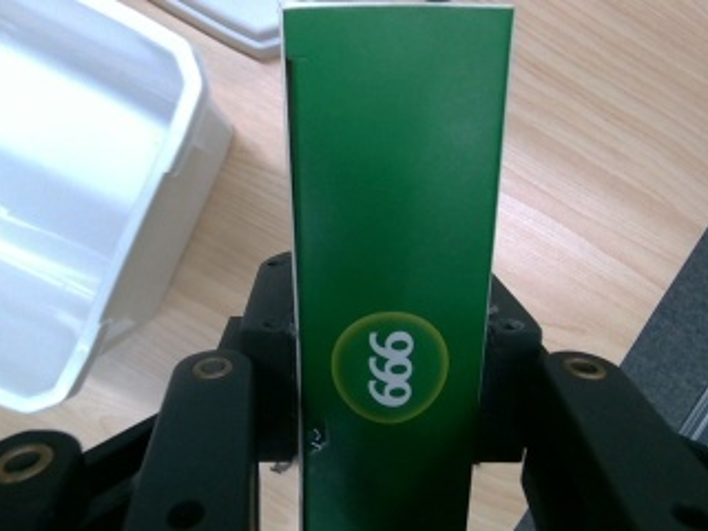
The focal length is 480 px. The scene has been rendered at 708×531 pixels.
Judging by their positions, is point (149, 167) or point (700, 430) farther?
point (700, 430)

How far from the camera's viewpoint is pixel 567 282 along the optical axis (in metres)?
0.342

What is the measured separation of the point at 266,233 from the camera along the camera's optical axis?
0.328 meters

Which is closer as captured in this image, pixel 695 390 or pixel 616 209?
pixel 616 209

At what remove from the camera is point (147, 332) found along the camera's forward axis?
1.088ft

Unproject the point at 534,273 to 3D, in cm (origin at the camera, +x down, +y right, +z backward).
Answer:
(0.5, 12.5, -34.0)

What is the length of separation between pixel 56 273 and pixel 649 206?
0.411m

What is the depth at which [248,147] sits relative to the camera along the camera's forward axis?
12.68 inches

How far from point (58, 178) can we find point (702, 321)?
1.183 meters

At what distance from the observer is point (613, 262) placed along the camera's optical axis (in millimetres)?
342

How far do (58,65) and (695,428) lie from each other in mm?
1286

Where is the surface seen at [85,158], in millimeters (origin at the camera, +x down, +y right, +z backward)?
(-73, -182, -315)

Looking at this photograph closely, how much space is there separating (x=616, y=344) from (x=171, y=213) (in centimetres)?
31.0

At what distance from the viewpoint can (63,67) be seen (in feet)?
1.010

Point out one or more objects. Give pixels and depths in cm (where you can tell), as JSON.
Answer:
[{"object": "white bin", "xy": [7, 200], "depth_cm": 31.5}, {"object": "green box", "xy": [394, 233]}]

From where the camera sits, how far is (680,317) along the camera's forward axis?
102.9cm

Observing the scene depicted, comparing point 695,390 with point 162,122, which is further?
point 695,390

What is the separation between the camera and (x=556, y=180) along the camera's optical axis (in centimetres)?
33.4
